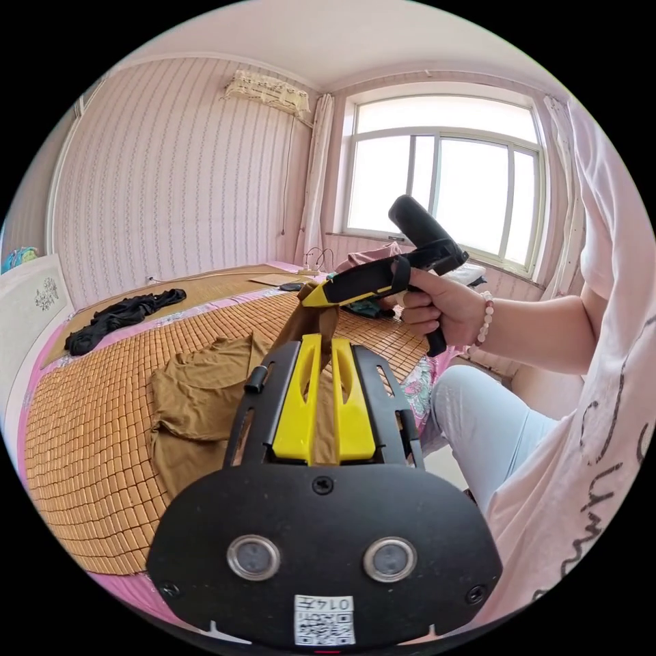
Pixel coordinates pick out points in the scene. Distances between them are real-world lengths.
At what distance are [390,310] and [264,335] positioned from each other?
690mm

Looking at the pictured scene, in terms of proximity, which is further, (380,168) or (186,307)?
(380,168)

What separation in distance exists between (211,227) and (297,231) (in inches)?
48.37

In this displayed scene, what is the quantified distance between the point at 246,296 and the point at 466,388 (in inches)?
52.23

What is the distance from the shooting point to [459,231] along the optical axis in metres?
1.611

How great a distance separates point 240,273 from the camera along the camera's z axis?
5.898 ft

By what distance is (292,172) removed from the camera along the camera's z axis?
2.034m

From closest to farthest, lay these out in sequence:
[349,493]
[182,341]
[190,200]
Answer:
[349,493] < [182,341] < [190,200]

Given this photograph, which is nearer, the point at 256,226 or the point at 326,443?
the point at 326,443

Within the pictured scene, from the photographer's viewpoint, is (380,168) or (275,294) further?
(380,168)

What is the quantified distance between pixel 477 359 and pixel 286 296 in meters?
2.012

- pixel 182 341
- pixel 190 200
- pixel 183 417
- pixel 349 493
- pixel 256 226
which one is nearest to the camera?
pixel 349 493

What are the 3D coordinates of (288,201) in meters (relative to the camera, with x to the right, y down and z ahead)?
(-0.579, -1.826, 2.239)

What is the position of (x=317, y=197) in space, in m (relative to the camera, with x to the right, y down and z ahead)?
(-0.182, -1.871, 2.220)

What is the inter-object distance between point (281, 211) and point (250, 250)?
68.9cm

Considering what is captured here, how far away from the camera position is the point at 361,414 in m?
0.074

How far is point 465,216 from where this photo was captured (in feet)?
4.961

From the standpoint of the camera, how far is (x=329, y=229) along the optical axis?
2.429m

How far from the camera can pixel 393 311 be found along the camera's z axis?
107.2cm

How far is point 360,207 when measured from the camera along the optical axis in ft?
7.429

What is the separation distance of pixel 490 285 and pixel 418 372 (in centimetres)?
153.8

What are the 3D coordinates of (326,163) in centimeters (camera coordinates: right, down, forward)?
(-5.4, -239.7, 205.7)

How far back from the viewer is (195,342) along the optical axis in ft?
2.351
